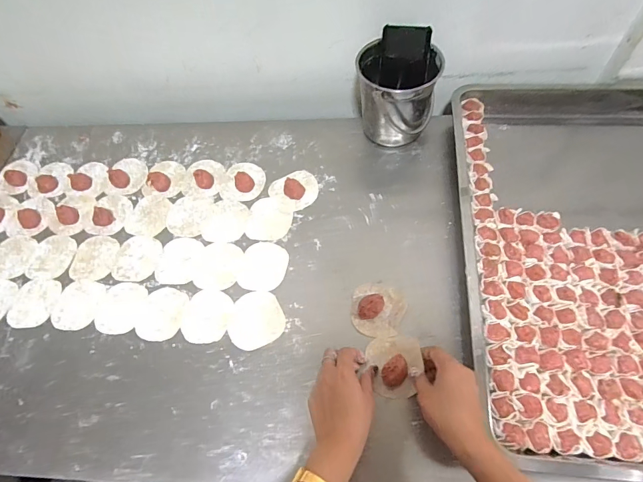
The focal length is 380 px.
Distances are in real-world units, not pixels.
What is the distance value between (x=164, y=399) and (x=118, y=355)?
9.6cm

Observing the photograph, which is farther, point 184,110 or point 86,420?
point 184,110

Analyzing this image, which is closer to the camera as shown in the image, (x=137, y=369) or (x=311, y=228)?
(x=137, y=369)

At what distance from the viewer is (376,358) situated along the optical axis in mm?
507

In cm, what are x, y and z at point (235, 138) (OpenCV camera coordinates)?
(-16.4, -19.6, 73.2)

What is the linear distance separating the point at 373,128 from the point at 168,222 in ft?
1.284

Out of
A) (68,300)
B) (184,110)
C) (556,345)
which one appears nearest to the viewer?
(556,345)

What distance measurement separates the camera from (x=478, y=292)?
1.636 feet

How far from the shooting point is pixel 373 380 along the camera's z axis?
489mm

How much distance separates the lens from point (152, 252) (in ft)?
2.036

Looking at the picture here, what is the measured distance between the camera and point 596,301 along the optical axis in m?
0.492

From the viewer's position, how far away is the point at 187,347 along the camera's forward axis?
0.540 m

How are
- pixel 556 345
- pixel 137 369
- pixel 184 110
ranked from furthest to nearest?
pixel 184 110 → pixel 137 369 → pixel 556 345

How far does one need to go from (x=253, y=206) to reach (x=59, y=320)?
339 mm

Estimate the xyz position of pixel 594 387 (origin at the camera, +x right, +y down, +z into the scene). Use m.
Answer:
(0.315, 0.170, 0.442)

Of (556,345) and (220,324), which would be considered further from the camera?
(220,324)

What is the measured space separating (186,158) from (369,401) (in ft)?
1.741

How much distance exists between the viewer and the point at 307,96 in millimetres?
746

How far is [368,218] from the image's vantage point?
61.8 cm

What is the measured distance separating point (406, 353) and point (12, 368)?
1.819 ft

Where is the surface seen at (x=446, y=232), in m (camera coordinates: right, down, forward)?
(0.196, -0.014, 0.601)

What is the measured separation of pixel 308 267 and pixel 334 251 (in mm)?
48

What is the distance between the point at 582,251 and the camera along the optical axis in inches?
20.69
